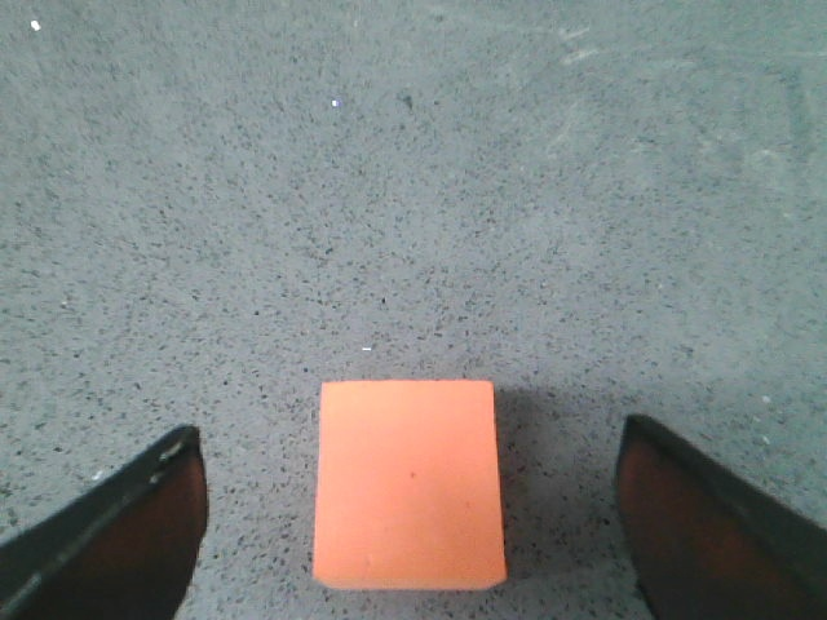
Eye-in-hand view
<question>Are my fingertips within 5 cm of the orange cube? (Y/N)</question>
<answer>N</answer>
